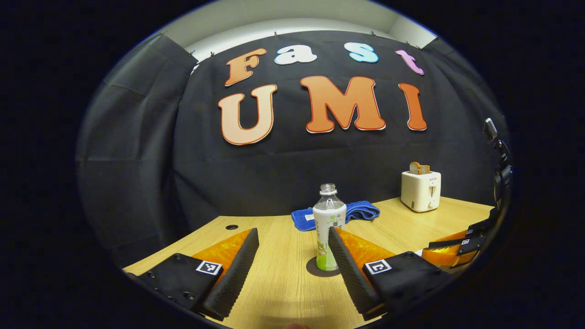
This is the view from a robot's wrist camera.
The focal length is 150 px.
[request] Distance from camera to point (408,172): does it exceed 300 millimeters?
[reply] yep
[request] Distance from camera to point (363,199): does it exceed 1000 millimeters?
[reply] nope
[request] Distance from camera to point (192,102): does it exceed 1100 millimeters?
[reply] nope
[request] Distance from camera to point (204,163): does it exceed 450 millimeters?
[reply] yep
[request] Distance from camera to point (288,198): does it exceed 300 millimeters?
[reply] yep
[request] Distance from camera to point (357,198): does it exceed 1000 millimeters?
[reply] nope
